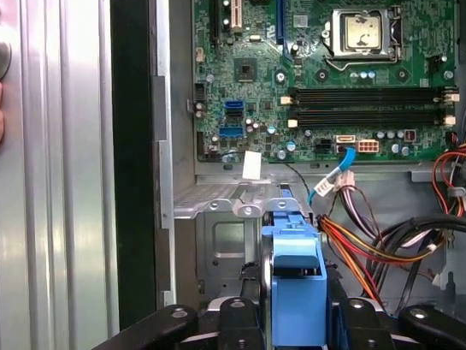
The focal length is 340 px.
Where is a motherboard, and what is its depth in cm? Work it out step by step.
Location: (325, 38)
Edges: (195, 51), (454, 51)
Size in pixels = 454 − 195 = 259 px
True size ≈ 24.6 cm
Distance from the camera = focal length × true size ÷ size in pixels = 340 × 24.6 ÷ 259 = 32.3 cm
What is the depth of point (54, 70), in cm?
34.1
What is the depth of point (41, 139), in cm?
34.3
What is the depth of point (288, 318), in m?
0.126
